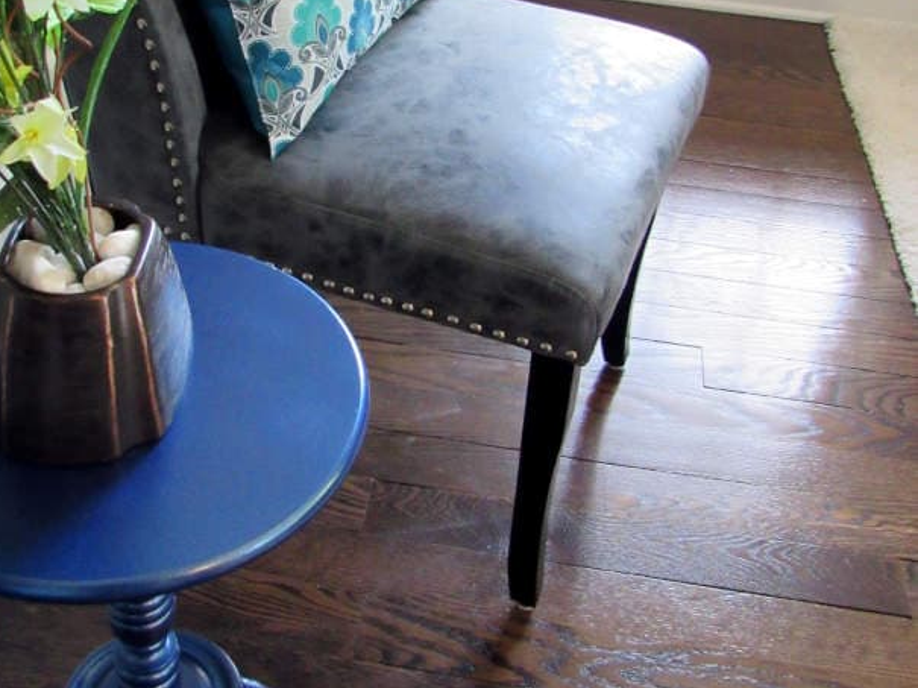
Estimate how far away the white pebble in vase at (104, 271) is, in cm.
80.3
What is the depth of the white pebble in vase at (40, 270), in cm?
80.5
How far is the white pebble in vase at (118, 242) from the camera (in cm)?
83.6
